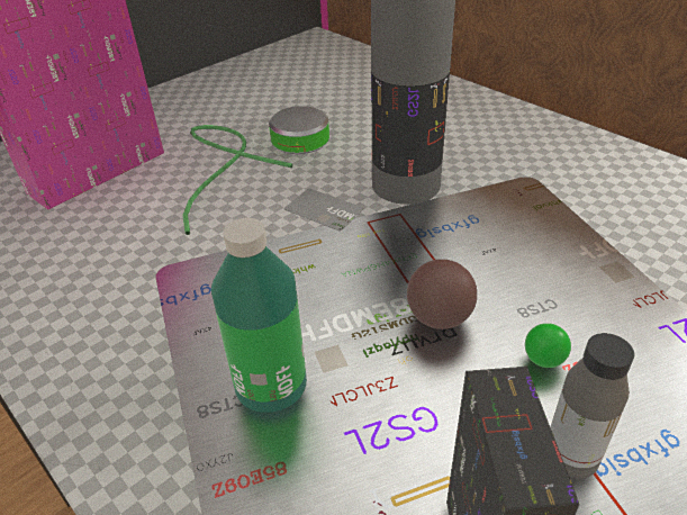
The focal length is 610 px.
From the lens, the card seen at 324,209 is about 75.5 centimeters away.
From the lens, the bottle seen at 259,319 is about 45.8 centimeters away.
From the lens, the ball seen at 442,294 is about 55.5 centimeters away.
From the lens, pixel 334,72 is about 106.6 centimeters away.
